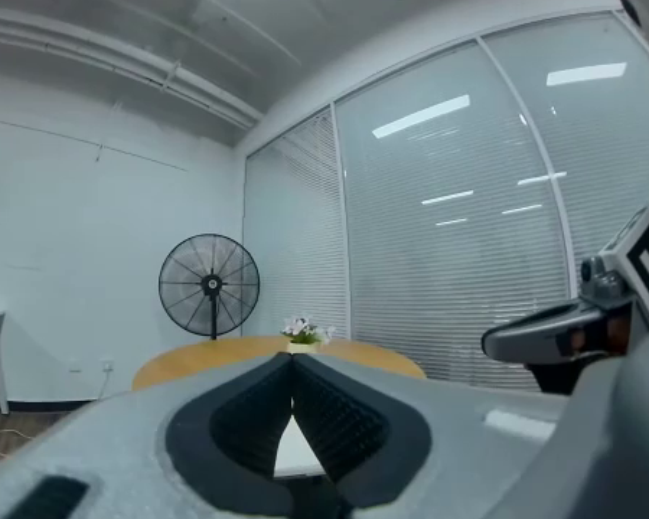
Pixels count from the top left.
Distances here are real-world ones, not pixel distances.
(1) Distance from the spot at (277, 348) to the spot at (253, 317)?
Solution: Approximately 88.6 centimeters.
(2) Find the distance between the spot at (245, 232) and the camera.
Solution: Its depth is about 193.6 centimeters.
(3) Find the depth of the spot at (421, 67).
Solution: The camera is 109.2 centimeters from the spot at (421, 67).
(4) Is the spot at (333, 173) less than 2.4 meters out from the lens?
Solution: yep
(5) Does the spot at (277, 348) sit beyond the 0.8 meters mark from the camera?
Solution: yep
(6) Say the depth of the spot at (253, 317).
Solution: Around 176.1 centimeters.
